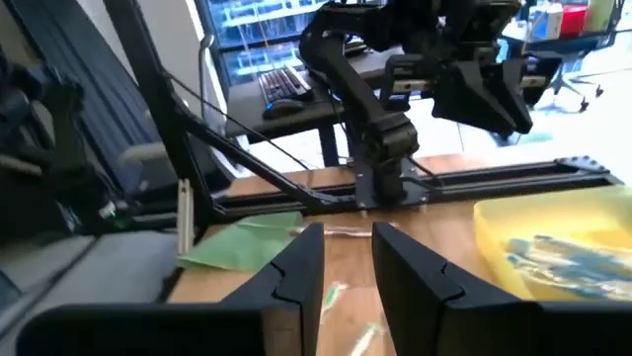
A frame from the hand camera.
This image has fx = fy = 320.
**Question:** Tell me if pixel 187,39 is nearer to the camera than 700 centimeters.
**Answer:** yes

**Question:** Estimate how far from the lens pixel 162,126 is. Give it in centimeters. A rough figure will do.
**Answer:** Seen from the camera, pixel 162,126 lies at a depth of 53 centimeters.

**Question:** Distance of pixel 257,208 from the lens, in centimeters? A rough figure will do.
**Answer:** The estimated depth of pixel 257,208 from the camera is 64 centimeters.

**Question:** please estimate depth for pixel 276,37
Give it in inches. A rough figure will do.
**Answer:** From the viewpoint of this photo, pixel 276,37 is 133 inches away.

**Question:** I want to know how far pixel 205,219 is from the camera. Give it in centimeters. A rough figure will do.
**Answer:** Pixel 205,219 appears at a camera distance of 62 centimeters.

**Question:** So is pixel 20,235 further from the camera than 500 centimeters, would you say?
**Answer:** no

